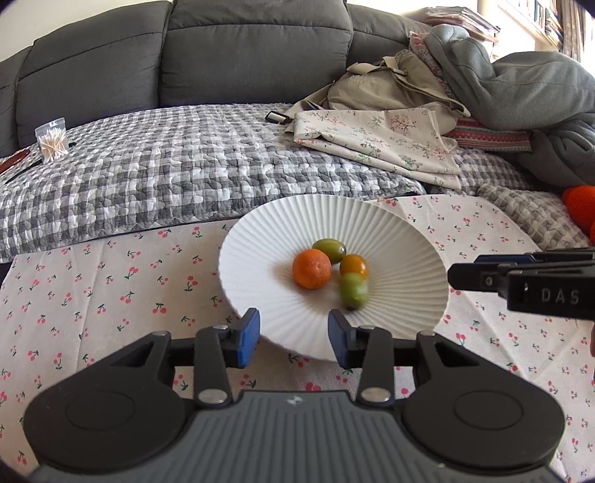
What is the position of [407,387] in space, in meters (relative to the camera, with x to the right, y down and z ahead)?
(0.092, 0.112, 0.191)

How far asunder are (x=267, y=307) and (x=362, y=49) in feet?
2.989

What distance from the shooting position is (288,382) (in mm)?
194

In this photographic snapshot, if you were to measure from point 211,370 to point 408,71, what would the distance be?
802mm

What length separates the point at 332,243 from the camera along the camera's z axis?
27.6cm

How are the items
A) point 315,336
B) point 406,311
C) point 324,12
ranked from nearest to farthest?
point 315,336 → point 406,311 → point 324,12

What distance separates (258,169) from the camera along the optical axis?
1.190 feet

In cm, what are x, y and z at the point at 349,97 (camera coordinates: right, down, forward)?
(13.8, -37.7, 60.6)

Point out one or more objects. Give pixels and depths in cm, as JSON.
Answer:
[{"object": "grey checked quilt", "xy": [167, 167], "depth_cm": 33.5}, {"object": "dark grey sofa", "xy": [222, 48], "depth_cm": 62.3}]

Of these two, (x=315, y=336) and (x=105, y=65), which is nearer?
(x=315, y=336)

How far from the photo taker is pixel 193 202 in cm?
32.7

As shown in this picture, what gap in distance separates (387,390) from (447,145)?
0.579 metres

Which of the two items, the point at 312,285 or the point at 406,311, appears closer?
the point at 406,311

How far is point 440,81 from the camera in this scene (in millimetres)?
534

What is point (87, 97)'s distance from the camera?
0.563 m

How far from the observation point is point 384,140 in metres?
0.493

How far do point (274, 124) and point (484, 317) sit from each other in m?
0.507

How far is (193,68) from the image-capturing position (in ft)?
2.072
